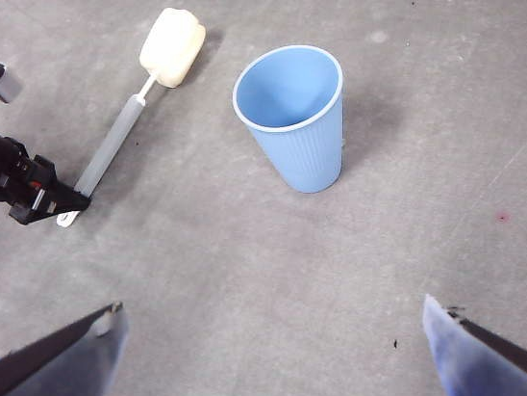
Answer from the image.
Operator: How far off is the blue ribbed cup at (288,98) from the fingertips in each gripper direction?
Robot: 0.8 centimeters to the right, 4.3 centimeters up and 26.8 centimeters forward, gripper frame.
